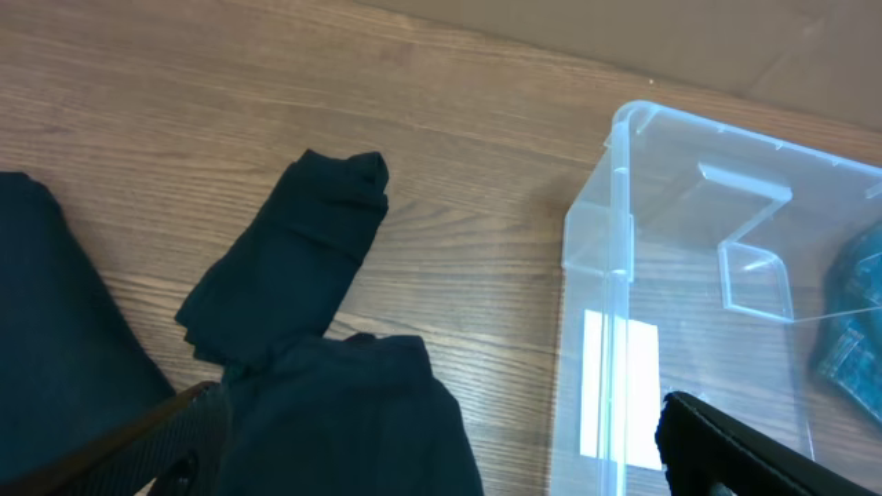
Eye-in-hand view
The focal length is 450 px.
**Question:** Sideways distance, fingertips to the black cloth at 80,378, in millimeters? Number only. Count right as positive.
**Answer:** -230

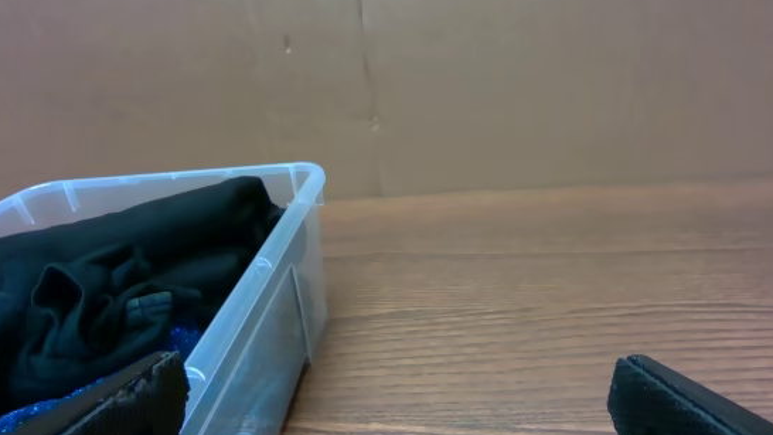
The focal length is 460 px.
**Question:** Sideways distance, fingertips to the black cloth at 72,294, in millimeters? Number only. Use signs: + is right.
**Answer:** -149

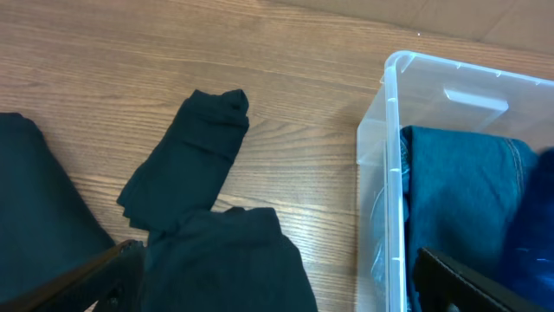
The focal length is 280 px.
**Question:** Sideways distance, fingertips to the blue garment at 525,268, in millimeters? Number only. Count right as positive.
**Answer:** +234

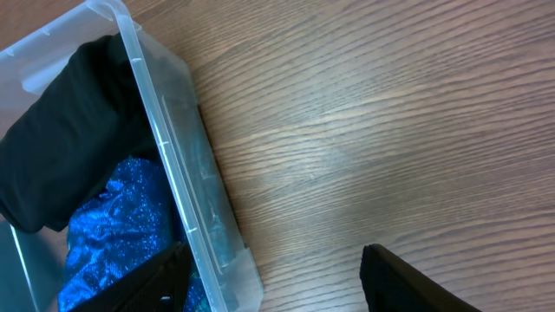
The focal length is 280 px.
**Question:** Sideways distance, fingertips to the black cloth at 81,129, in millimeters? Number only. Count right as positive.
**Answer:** -180

